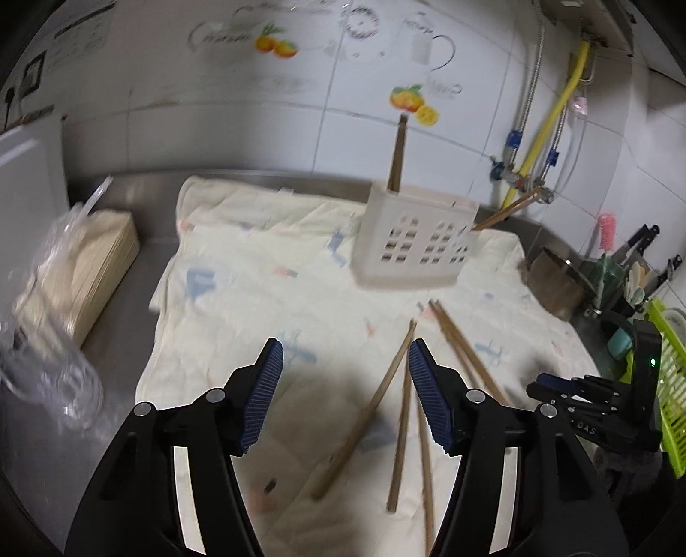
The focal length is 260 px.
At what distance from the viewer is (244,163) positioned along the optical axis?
0.372 meters

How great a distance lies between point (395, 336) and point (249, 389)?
25.4cm

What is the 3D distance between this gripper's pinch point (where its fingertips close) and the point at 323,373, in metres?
0.135

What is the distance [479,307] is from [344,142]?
351 mm

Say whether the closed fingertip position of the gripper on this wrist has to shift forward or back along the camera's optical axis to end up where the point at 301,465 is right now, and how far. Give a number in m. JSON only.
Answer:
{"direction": "forward", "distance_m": 0.038}

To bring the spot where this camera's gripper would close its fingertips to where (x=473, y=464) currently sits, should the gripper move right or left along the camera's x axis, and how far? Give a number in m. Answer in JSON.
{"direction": "right", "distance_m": 0.031}

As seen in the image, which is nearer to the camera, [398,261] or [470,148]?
[398,261]

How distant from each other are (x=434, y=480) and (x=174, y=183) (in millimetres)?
495

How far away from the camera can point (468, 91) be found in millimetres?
362

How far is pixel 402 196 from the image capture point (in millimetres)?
296

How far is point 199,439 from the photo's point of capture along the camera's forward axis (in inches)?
2.07

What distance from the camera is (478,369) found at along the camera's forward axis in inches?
11.23

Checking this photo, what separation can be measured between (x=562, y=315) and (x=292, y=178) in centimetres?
59.1

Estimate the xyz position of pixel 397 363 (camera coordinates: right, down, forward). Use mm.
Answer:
(57, 96, 277)

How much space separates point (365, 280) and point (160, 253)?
32.9 cm

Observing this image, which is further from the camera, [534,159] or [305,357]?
[534,159]

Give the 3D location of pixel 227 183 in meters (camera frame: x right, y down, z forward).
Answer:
(-0.172, -0.135, 0.340)

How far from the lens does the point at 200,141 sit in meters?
0.327

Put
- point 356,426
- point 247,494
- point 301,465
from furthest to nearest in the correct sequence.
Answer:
1. point 356,426
2. point 301,465
3. point 247,494

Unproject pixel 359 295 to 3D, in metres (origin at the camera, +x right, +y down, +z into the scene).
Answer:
(0.020, 0.025, 0.361)

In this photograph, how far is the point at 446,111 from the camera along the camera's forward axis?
385mm

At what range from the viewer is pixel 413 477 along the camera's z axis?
172 mm

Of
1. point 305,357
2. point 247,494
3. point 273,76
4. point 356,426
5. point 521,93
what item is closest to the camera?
point 247,494

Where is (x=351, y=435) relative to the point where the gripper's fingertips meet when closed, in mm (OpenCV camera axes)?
(6, 103, 70)

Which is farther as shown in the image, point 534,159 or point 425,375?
point 534,159

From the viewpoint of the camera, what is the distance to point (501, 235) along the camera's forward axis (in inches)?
21.85

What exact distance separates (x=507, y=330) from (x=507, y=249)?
0.295 meters
